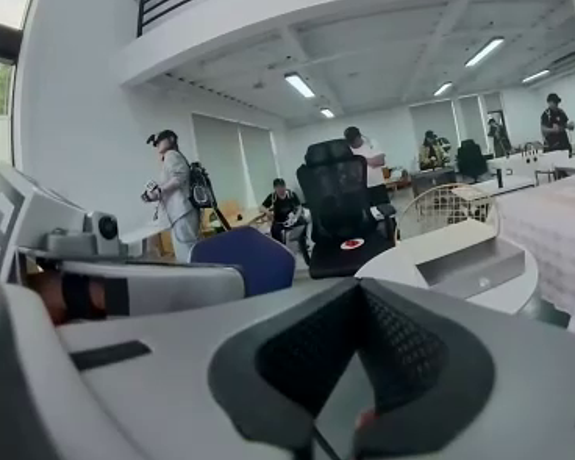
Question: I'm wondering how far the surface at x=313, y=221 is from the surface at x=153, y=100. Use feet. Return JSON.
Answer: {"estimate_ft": 9.2}

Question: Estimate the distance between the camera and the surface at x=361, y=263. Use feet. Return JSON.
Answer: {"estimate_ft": 4.1}

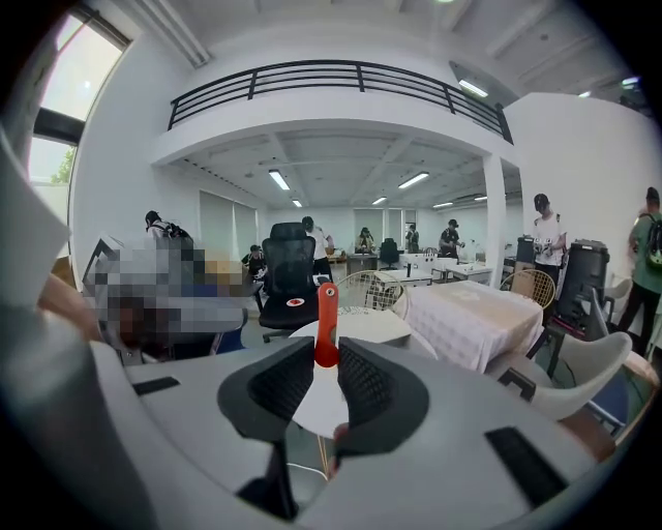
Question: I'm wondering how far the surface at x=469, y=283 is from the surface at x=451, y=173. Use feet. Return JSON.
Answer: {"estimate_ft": 11.4}

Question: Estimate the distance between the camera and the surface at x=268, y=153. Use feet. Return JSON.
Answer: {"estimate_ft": 8.0}

